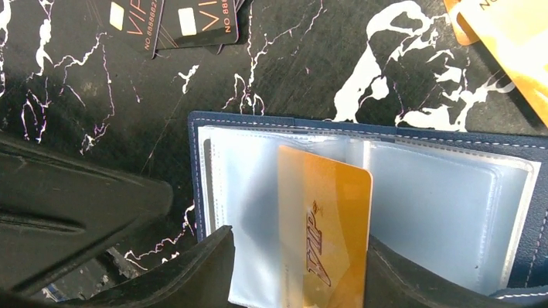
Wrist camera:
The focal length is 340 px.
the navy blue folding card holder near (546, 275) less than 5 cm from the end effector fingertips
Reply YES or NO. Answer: NO
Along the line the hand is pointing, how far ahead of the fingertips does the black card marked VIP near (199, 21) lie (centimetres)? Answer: The forward distance from the fingertips along the approach axis to the black card marked VIP near (199, 21) is 7.2 cm.
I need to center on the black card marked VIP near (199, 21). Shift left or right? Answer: To bring the tool in line with the black card marked VIP near (199, 21), nudge it left.
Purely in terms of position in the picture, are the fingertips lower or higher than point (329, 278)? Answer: In the picture, the fingertips appear higher than point (329, 278).
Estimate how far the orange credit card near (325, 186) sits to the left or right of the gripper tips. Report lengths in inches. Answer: The side-to-side move that centers the gripper on the orange credit card near (325, 186) is 0.5 in to the right.
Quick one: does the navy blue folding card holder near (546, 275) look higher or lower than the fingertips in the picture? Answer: In the picture, the navy blue folding card holder near (546, 275) appears lower than the fingertips.
